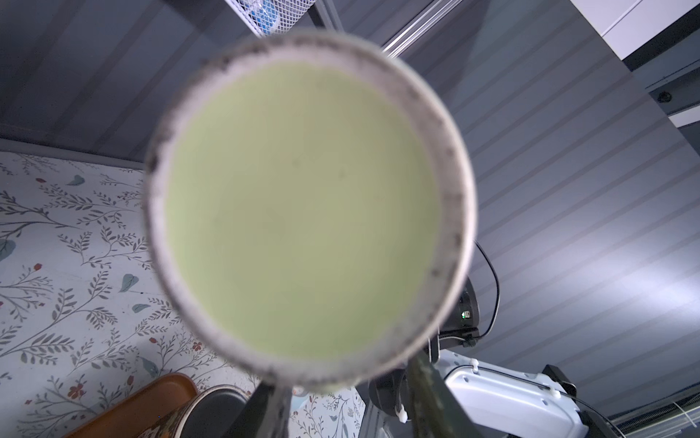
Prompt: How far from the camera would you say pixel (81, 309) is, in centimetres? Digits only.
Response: 29.9

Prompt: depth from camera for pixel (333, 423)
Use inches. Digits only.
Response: 21.3

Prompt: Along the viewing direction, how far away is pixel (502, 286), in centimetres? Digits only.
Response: 61.4

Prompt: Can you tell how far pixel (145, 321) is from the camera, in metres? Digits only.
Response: 0.349

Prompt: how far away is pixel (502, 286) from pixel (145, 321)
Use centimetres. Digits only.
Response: 72.4

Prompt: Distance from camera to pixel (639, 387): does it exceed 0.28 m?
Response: yes

